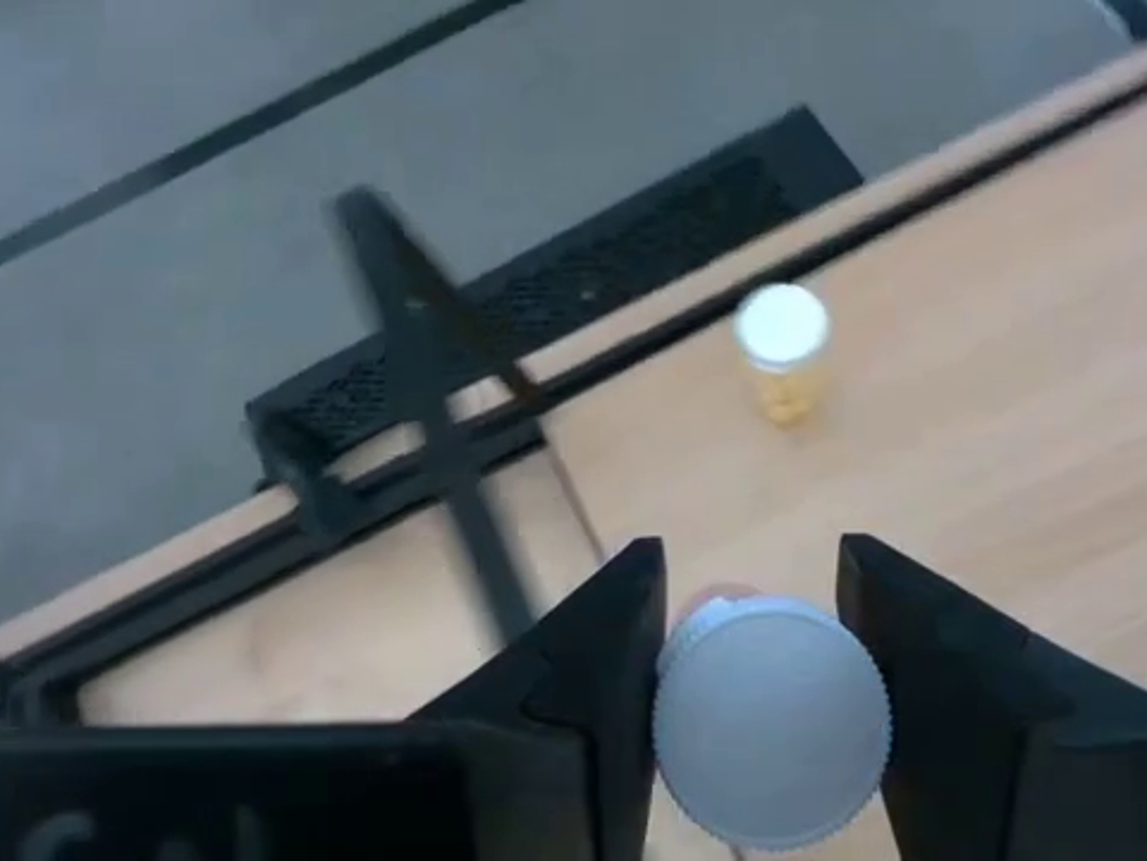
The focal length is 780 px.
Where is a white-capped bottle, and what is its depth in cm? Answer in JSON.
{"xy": [770, 716], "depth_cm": 8.0}
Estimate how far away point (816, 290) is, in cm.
30.6
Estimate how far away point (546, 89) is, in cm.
155.6
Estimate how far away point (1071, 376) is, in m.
0.279
